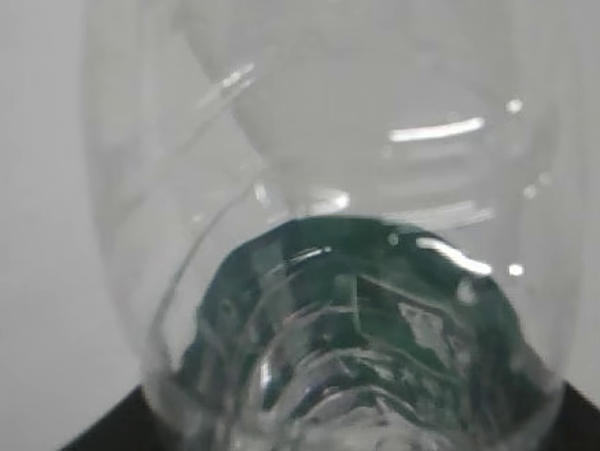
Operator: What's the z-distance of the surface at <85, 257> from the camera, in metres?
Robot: Roughly 0.341 metres from the viewpoint.
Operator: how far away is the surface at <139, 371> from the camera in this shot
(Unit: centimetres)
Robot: That's 33.2 centimetres.
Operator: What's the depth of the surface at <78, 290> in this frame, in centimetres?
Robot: Roughly 32.9 centimetres.
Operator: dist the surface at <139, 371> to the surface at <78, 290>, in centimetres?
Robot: About 4.8 centimetres.
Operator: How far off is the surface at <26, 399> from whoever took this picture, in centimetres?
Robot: 28.4 centimetres from the camera.
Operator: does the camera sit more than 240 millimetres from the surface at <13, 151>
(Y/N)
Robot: Y
